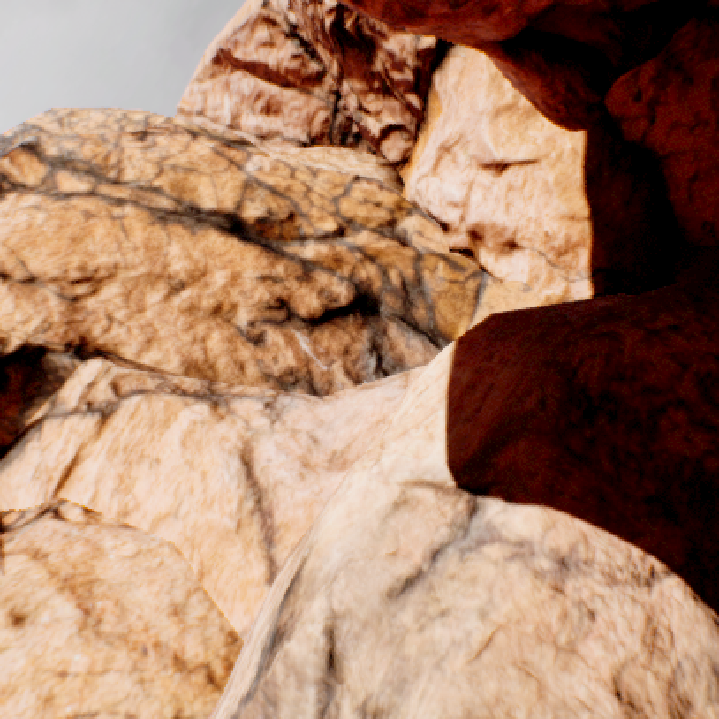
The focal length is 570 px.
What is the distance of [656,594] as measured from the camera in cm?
379

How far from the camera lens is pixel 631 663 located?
3591 millimetres

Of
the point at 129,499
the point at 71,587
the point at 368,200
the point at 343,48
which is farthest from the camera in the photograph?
the point at 343,48

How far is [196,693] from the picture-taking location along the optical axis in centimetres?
821

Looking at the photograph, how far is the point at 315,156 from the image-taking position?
3260cm

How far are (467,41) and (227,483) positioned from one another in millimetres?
8682

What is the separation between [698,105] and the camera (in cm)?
1506

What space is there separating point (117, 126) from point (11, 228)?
8.63 metres

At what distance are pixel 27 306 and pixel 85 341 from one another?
1.96 meters

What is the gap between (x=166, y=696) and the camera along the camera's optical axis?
809cm

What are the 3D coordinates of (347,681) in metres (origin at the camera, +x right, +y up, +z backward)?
(-0.08, -1.97, -3.76)

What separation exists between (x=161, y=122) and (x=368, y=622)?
2309cm

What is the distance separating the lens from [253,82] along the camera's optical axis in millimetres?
35666

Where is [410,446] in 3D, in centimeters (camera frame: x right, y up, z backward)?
(40, -65, -448)

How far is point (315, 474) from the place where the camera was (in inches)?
403

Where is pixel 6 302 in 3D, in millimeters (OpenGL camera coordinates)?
(-9476, 1574, -15009)

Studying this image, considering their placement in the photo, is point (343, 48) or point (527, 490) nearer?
point (527, 490)

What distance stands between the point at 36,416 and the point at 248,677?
12601 millimetres

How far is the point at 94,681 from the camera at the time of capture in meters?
8.15

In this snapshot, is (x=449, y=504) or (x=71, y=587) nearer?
(x=449, y=504)

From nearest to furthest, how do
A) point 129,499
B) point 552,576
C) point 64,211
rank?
1. point 552,576
2. point 129,499
3. point 64,211

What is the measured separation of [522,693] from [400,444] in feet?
5.76

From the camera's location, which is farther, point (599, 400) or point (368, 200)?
point (368, 200)
